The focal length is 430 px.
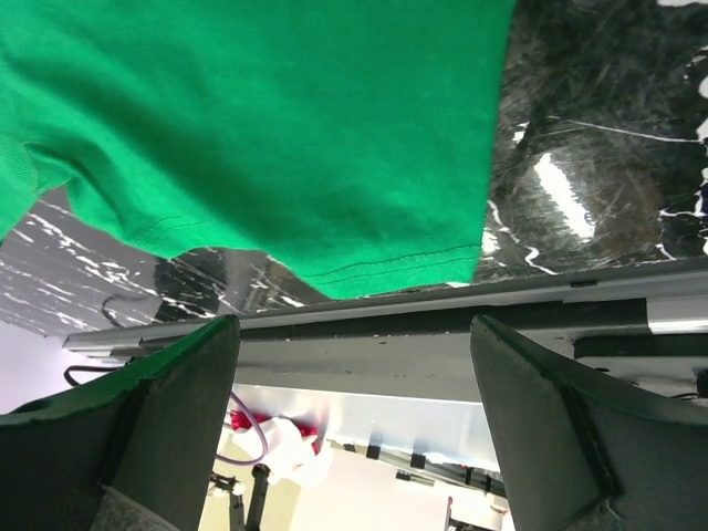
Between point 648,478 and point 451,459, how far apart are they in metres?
0.690

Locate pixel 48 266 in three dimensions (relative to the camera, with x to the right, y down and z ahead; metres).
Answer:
(-0.227, -0.003, 0.313)

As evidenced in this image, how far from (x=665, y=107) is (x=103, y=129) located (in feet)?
0.473

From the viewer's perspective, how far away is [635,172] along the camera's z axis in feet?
0.349

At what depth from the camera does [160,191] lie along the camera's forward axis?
147 mm

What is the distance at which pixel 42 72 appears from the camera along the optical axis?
0.373ft

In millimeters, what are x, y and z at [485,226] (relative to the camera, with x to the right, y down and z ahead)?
(41, -14, 140)

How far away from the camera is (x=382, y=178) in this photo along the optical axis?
0.407 ft

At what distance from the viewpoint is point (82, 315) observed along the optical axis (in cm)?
44.6

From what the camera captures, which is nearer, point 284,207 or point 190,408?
point 190,408

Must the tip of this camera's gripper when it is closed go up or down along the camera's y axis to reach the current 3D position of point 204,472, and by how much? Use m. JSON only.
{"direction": "down", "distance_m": 0.036}

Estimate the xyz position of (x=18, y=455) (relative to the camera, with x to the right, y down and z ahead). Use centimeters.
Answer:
(-4.3, 2.3, 5.4)

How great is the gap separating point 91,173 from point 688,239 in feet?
0.627

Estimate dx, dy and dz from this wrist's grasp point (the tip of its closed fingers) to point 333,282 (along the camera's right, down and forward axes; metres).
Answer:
(-0.007, -0.015, 0.009)

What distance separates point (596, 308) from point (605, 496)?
0.428 ft

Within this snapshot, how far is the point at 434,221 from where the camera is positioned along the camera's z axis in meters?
0.140

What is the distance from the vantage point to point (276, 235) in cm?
14.6

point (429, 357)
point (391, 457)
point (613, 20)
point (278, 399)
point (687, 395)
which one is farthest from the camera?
point (391, 457)

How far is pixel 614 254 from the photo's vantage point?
0.138 m

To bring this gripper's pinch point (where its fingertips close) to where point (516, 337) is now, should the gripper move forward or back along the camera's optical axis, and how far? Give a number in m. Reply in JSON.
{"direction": "back", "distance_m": 0.028}

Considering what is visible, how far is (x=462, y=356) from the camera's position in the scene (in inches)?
9.93

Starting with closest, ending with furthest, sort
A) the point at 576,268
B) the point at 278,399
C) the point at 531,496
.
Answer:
the point at 531,496
the point at 576,268
the point at 278,399

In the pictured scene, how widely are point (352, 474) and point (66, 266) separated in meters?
2.662

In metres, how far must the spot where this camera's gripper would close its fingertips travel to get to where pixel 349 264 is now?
0.021

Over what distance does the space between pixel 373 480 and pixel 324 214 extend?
8.978 feet

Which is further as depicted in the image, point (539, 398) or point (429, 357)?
point (429, 357)
